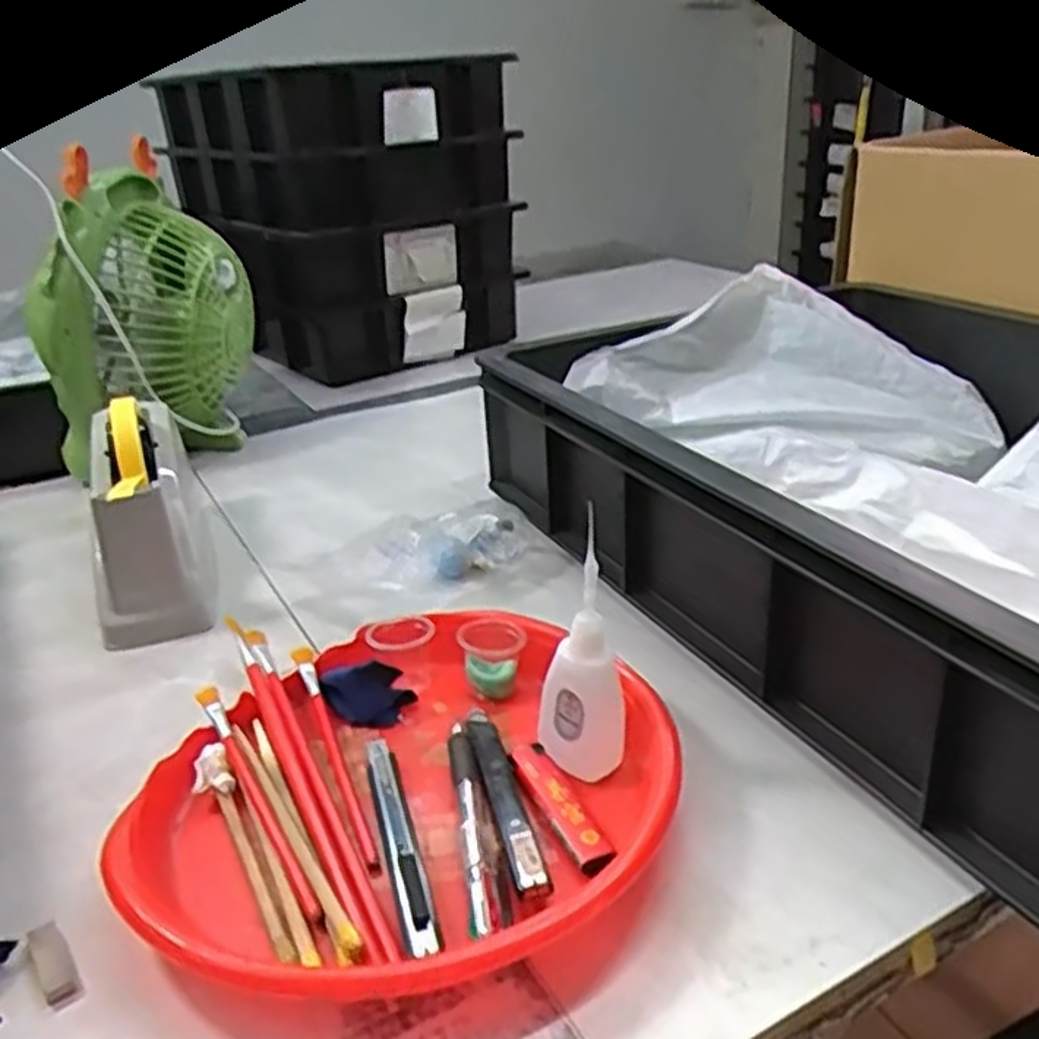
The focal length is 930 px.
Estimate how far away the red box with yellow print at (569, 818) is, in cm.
43.1
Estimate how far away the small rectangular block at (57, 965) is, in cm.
37.4
